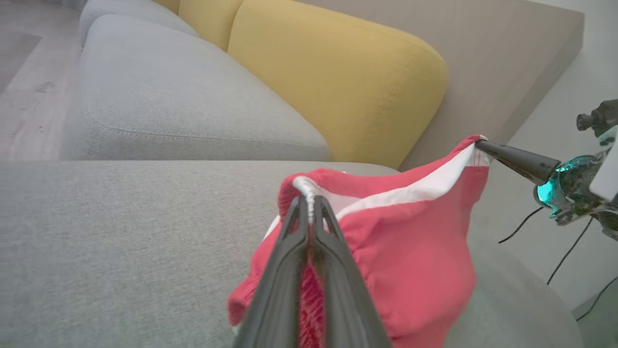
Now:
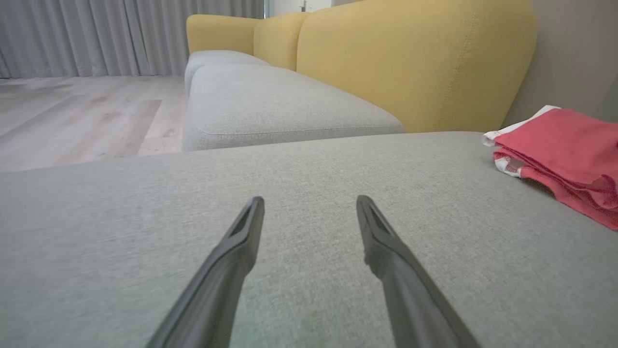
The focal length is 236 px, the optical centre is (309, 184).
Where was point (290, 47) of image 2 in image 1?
[224, 22]
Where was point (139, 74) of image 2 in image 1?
out of view
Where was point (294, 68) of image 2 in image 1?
[225, 48]
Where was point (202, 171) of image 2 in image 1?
[93, 218]
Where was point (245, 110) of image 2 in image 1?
[161, 102]
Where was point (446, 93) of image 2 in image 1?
[369, 126]
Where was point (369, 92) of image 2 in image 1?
[301, 102]
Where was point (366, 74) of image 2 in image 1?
[301, 83]
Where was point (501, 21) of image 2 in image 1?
[423, 75]
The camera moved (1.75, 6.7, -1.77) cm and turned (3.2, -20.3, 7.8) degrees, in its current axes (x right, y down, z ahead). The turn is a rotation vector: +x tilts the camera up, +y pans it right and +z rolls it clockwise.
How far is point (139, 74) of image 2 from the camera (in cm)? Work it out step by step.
Same point in image 1: out of view, so can't triangulate
Estimated depth ~ 278.5 cm
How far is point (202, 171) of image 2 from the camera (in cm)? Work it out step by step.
Same point in image 1: (93, 218)
Lens distortion: too large to triangulate
Estimated depth ~ 23.2 cm
